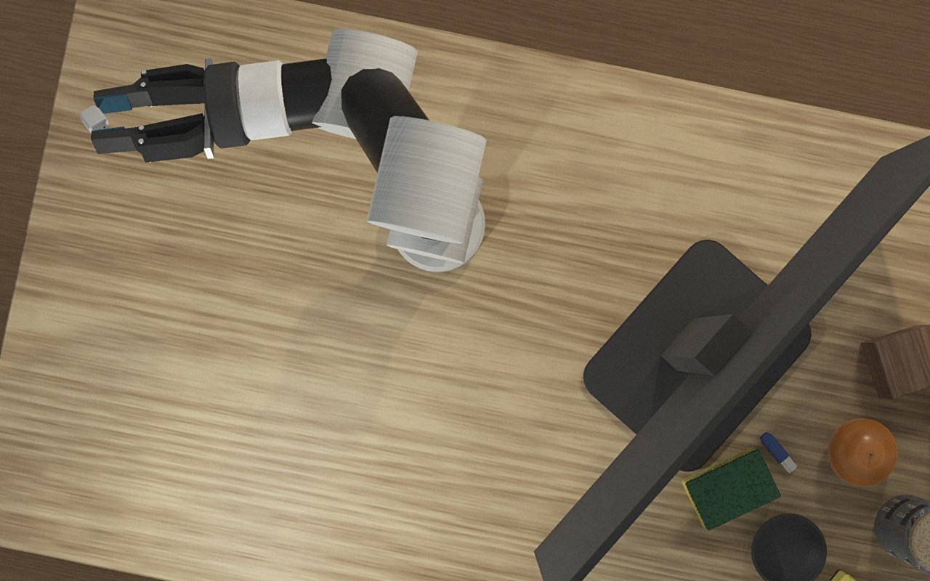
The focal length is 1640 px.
is the USB stick located at 94,118 further away than 3 m from cam Answer: no
How much distance separates the camera from the sponge located at 731,488? Answer: approx. 1.78 m
Is the point at 160,103 or the point at 517,547 the nearer one? Answer: the point at 160,103
How far away does the point at 806,561 sit from the point where this was shot? Answer: approx. 1.81 m
How much distance separates the camera from the bowl located at 789,549? Answer: approx. 1.81 m
Which is closer to where the photo was taken from, the plug located at 777,452 or the point at 342,51? Answer: the point at 342,51
For this image, determine the depth of the point at 358,99. Answer: approx. 1.41 m
Give the depth of the point at 846,467 relative to the camera. Answer: approx. 1.76 m
